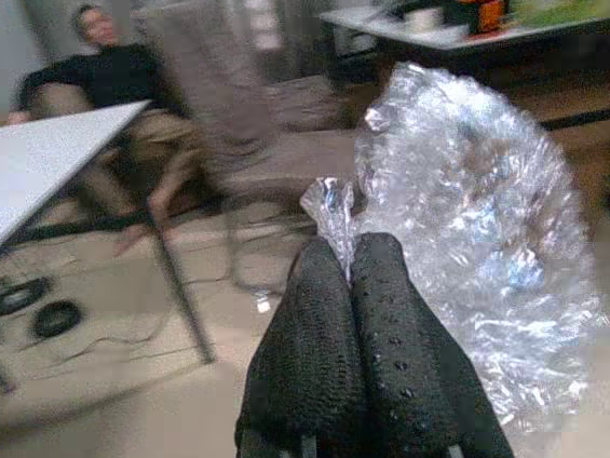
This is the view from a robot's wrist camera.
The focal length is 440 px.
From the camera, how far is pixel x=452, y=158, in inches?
4.9 in
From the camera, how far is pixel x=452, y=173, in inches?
4.9 in
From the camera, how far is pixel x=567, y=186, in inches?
5.4 in
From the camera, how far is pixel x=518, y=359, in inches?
4.6 in
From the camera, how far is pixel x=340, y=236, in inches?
4.1 in
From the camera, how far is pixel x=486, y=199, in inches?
5.0 in
